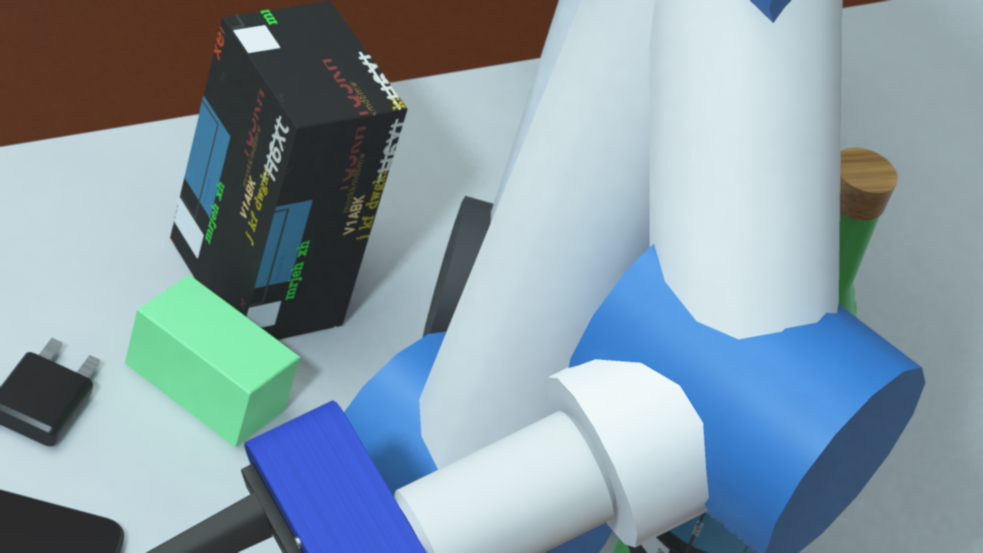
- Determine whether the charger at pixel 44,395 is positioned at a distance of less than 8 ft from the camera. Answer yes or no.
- yes
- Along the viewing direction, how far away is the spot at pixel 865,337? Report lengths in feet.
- approximately 3.7 ft
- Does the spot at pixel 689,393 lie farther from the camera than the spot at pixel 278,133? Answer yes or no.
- no
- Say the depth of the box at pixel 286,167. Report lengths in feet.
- approximately 4.8 ft
